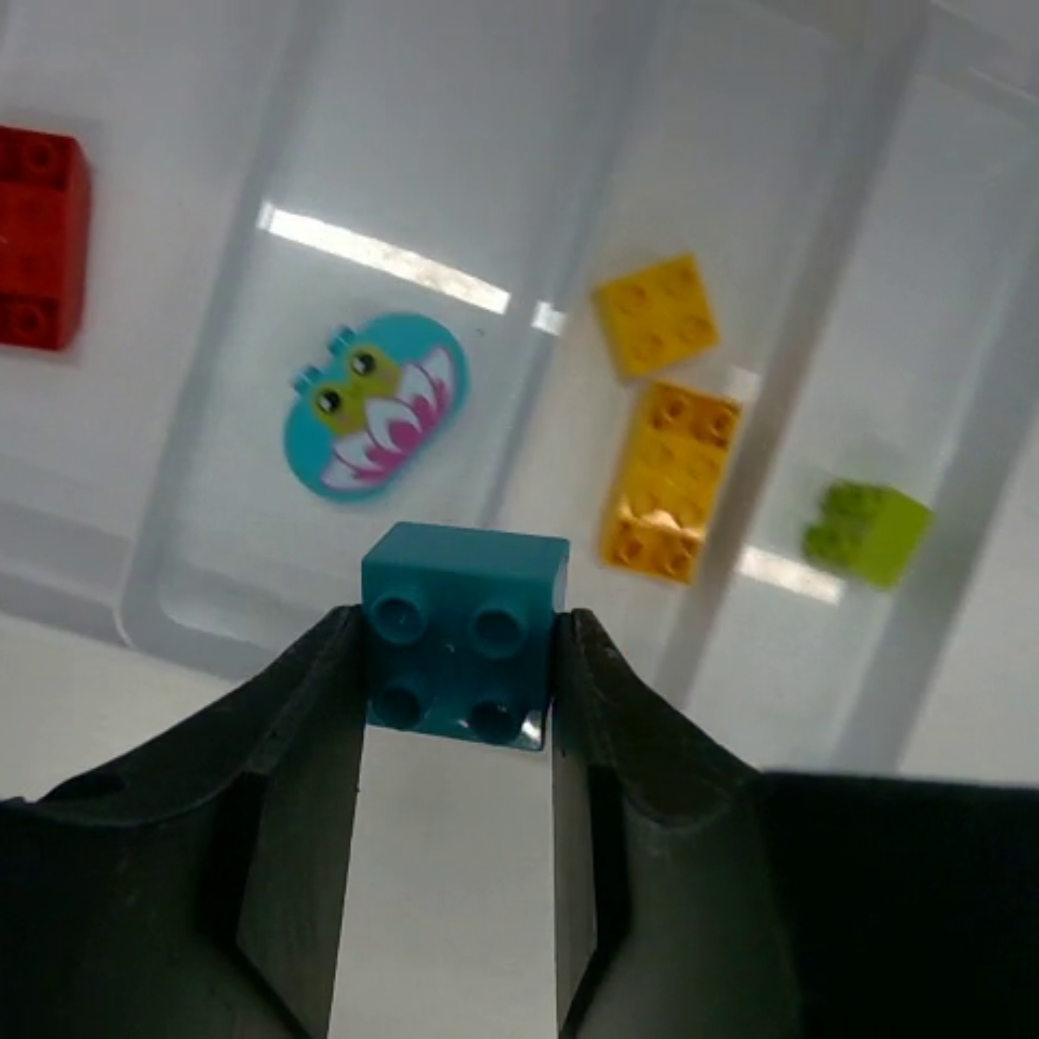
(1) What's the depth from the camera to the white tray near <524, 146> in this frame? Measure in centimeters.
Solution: 28.1 cm
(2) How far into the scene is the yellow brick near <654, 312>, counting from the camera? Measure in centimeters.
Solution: 27.3 cm
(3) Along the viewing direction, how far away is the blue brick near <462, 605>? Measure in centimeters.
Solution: 13.3 cm
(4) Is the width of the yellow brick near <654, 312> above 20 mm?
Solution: yes
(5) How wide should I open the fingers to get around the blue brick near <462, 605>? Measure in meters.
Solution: 0.029 m
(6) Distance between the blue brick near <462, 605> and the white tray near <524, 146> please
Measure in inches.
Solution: 8.1 in
